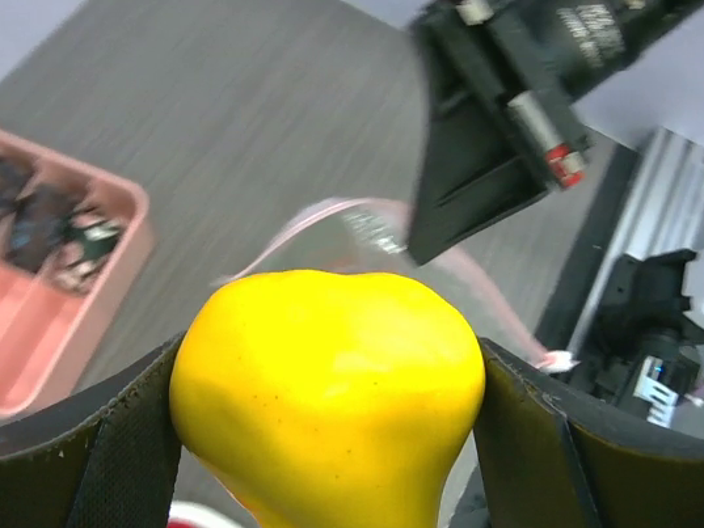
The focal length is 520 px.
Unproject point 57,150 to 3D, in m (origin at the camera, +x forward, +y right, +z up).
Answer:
(0.599, -0.346, 0.134)

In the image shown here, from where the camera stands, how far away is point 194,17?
692 millimetres

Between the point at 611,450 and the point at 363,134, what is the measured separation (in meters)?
0.612

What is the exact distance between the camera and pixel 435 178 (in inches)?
10.07

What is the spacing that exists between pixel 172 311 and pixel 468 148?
399mm

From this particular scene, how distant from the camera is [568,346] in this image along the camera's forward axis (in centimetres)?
57.4

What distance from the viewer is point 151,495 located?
8.8cm

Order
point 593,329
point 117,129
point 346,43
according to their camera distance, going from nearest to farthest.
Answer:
point 593,329
point 117,129
point 346,43

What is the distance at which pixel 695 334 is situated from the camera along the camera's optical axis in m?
0.454

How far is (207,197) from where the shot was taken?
597 mm

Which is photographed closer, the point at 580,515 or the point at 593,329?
the point at 580,515

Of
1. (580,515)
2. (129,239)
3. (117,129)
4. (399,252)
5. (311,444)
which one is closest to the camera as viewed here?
(580,515)

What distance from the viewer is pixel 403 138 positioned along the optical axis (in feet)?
2.145

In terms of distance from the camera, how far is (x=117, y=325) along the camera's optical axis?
0.532 m

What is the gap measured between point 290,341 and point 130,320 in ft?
1.600

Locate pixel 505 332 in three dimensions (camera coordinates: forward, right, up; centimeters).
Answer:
(29.3, 8.7, -3.9)

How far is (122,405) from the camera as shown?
93 millimetres

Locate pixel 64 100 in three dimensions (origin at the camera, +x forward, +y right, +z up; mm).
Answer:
(626, -350, 200)

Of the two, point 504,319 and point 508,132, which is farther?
point 504,319

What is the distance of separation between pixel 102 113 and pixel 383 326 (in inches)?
24.97

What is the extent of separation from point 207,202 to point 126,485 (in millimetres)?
544

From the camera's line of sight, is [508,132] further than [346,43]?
No

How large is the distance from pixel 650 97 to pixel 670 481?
75.8 centimetres
